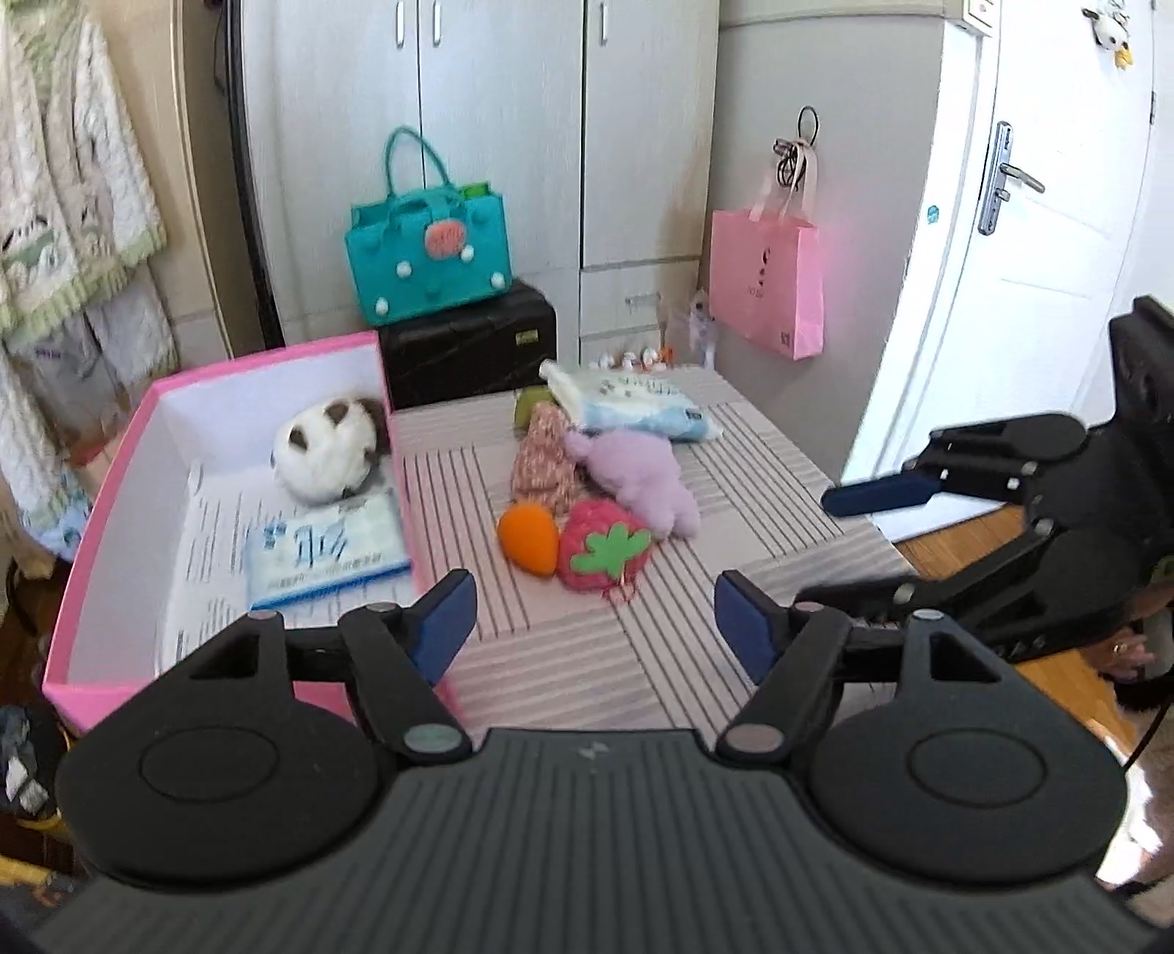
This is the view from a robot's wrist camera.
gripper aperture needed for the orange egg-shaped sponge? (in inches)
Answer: 1.6 in
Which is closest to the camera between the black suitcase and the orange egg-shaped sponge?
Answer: the orange egg-shaped sponge
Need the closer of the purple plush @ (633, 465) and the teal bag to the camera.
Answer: the purple plush
